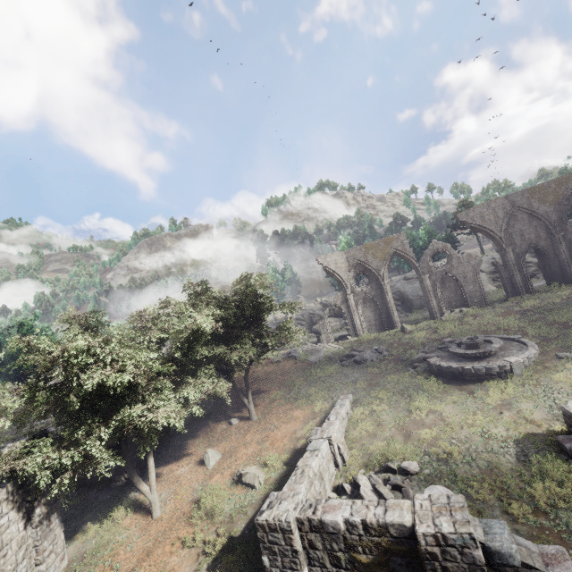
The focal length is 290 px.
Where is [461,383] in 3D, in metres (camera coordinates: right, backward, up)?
(10.16, -16.55, -5.66)

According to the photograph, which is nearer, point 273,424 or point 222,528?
point 222,528

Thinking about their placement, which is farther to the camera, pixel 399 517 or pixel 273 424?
pixel 273 424

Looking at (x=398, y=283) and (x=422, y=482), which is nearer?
(x=422, y=482)

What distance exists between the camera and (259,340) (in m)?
19.8

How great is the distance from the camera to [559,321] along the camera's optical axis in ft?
63.4

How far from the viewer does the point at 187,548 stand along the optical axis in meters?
11.2

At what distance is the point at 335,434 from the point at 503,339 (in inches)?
562

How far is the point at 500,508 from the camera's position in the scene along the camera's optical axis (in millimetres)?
9234

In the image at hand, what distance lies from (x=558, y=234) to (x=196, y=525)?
35.3m

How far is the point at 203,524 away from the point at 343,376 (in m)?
13.2

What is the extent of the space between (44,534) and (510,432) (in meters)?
19.4

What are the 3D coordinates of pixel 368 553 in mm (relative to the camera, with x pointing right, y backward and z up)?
(2239, -7746, -7250)

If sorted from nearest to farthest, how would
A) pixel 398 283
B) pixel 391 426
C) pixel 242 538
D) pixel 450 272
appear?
1. pixel 242 538
2. pixel 391 426
3. pixel 450 272
4. pixel 398 283

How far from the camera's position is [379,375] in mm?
20594

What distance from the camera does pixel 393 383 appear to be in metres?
18.8

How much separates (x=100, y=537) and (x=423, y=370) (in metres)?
19.4

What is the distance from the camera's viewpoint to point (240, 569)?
385 inches

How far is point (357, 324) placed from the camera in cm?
3128

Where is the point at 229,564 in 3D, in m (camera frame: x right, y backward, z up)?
(-1.99, -10.02, -9.75)

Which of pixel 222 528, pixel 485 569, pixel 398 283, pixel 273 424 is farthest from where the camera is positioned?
pixel 398 283

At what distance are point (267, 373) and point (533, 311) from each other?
22852mm

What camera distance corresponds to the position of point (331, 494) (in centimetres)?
1155
